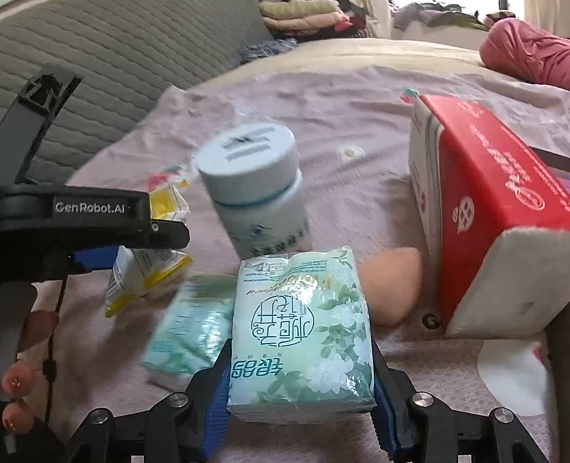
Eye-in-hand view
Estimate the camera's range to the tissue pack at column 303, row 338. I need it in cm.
About 9.5 centimetres from the camera.
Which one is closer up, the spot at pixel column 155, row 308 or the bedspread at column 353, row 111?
The spot at pixel column 155, row 308 is nearer.
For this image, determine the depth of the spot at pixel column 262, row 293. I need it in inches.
I'd say 4.6 inches.
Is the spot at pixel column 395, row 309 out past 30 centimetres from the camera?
No
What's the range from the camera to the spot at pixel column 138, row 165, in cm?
About 40.8 centimetres.
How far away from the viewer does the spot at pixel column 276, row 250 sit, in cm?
The camera is 15.0 centimetres from the spot at pixel column 276, row 250.
